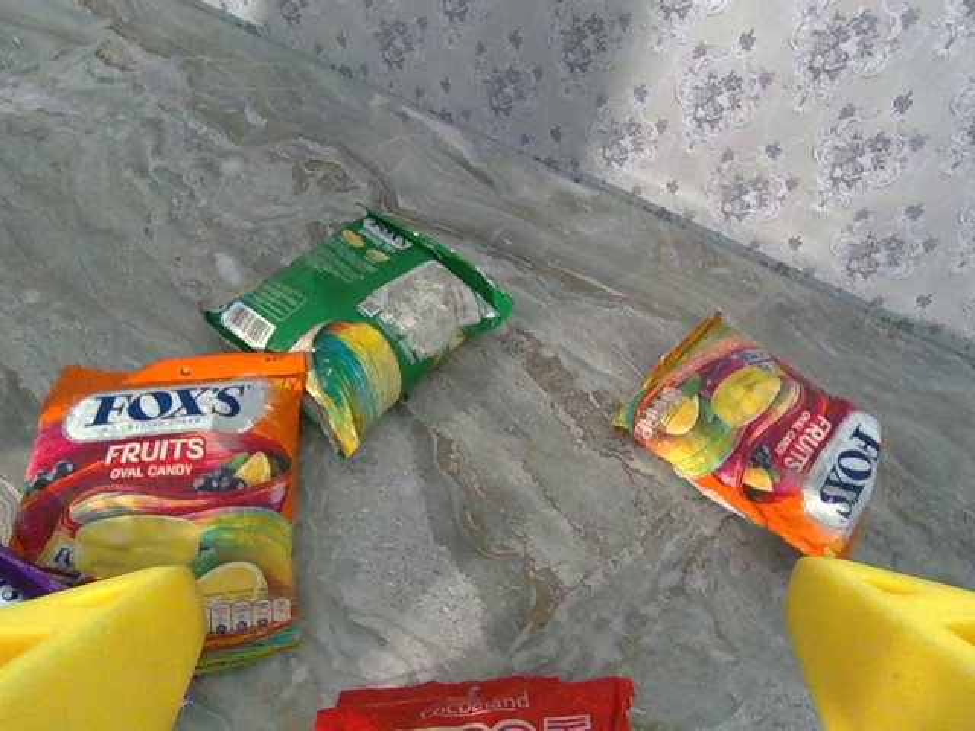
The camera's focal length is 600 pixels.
> Give me the side offset to the green packet at [381, 300], measured from the fingertips. Use cm. Answer in JSON. Count right as positive.
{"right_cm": -6.4}
> What's the left-right separation from the fingertips to the orange-yellow packet at [773, 448] (cm)? Answer in JSON. Positive means right.
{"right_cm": 17.0}
> From the tips of the fingers, how far forward along the approach axis is the orange-yellow packet at [773, 448] (cm)? Answer in JSON.
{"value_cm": 23.1}
> Find the gripper displacement, left-right and up-down in the camera view, that aligns it with the red fruit-print packet at [515, 704]. Use cm. Answer in JSON. Count right and up as positive.
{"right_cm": 0.9, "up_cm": -14.5}
> Distance from the jaw tips to the red fruit-print packet at [515, 704] along the approach axis (cm)? Answer in JSON.
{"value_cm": 8.2}
